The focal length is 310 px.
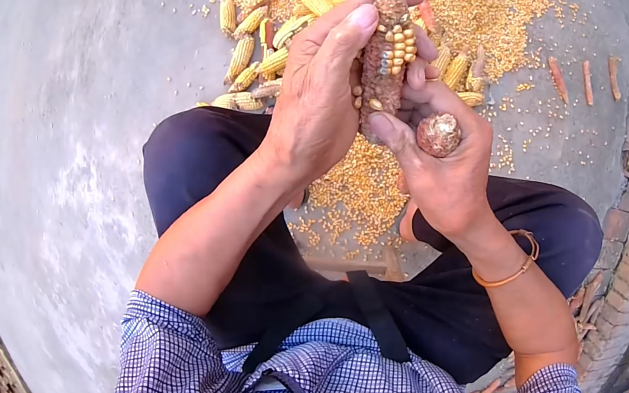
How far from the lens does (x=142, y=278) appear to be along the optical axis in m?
0.272

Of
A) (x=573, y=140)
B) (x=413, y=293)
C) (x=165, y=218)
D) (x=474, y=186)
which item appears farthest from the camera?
(x=573, y=140)

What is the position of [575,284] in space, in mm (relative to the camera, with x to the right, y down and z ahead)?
(301, 118, 265)

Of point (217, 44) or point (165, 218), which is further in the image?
point (217, 44)

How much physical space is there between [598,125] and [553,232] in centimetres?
71.2

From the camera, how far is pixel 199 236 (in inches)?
9.58

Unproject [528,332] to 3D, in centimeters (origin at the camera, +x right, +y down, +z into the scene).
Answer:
(21.5, 15.3, 24.9)

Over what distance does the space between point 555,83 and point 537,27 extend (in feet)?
0.542

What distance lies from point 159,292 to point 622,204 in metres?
1.239

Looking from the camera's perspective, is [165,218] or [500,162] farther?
[500,162]

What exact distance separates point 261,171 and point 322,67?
0.083 meters

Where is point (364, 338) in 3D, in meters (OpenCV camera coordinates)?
(0.054, 0.173, 0.349)

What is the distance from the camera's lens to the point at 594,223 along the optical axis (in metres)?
0.246

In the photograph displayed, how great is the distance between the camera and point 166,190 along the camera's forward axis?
28.0cm

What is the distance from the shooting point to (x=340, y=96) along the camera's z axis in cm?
16.9

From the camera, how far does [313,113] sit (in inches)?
6.75

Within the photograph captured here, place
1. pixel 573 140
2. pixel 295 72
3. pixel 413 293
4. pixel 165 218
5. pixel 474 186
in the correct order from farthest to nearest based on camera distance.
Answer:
pixel 573 140 > pixel 413 293 > pixel 165 218 > pixel 474 186 > pixel 295 72

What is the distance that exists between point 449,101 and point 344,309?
0.988ft

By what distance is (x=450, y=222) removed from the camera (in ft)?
0.672

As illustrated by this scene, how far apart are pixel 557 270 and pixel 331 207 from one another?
55.8cm

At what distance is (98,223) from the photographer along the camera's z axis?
2.832 ft

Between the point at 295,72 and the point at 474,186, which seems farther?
the point at 474,186

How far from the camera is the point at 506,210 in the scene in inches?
13.60
